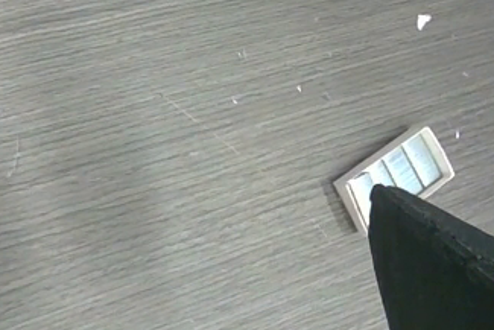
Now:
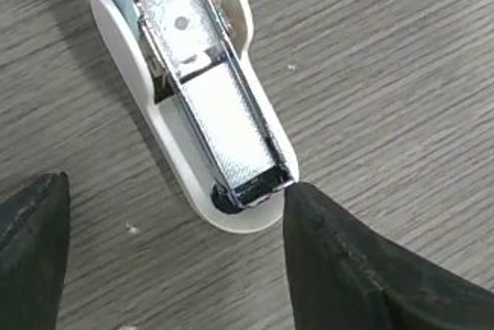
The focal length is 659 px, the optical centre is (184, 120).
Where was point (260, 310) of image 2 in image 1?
[477, 25]
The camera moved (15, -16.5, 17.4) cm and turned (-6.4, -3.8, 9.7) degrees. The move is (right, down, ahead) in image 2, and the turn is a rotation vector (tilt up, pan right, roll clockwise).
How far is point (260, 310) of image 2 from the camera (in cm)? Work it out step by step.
Match in image 1: (477, 25)
Lens distortion: small
Without the rotation = (477, 25) rotated by (6.4, 3.8, -9.7) degrees = (512, -111)
Disparity in y = -111 − 310 = -421 px
Pixels from centre = -111 − 120 = -231 px
Depth = (focal length × move down − pixels from centre × move ahead) ÷ disparity = (659 × (-16.5) − (-231) × 17.4) ÷ (-421) = (-10873.5 − (-4019.4)) ÷ (-421) = -6854.1 ÷ (-421) = 16.3 cm
